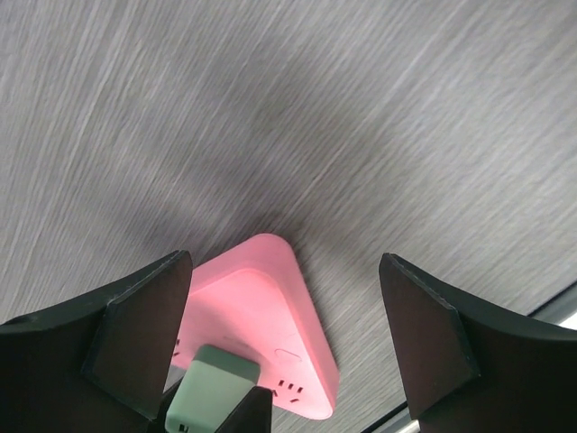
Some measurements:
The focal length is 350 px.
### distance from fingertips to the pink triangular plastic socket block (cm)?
About 5.5cm.

